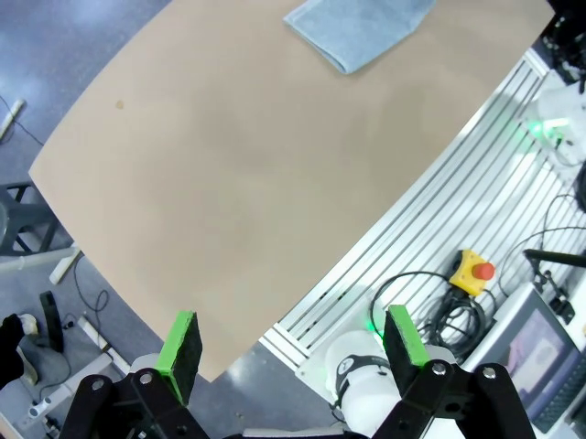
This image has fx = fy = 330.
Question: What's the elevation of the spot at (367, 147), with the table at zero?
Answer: Approx. 0 mm.

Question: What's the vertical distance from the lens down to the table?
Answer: Approx. 556 mm.

